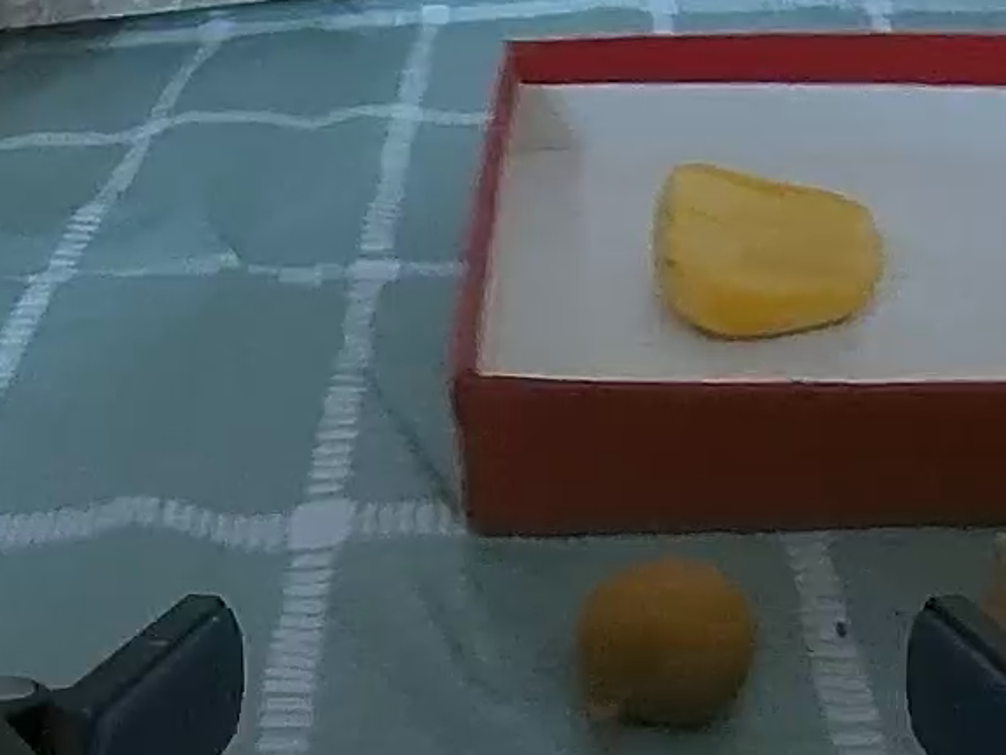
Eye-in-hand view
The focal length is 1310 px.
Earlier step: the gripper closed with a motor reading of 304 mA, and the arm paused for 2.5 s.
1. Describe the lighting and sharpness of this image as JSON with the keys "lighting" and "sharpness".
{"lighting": "dim", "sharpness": "slightly blurry"}
2. What's the depth to the object near (666, 640) (millimeters)? Reply in plain English.
The distance from the camera to the object near (666, 640) is 190 millimeters.
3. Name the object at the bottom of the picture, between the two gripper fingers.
a round orange-brown fruit
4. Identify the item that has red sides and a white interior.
an open box
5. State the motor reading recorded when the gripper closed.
304 mA
6. Looking at the picture, what's the actual width of the object near (666, 640) (millimeters)? Reply in plain English.
The estimated width of the object near (666, 640) is 27 millimeters.
